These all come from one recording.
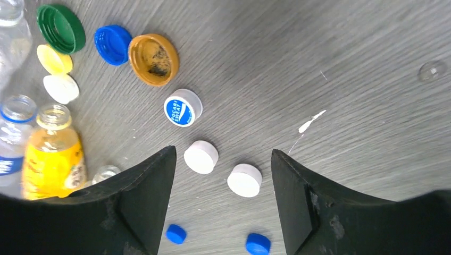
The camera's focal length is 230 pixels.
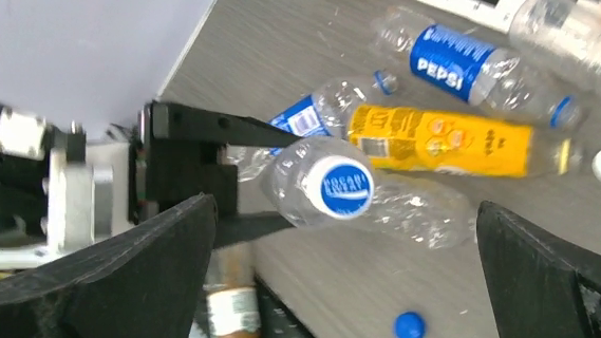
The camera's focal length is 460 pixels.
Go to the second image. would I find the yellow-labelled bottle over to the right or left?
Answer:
Right
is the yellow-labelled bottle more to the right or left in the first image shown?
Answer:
Left
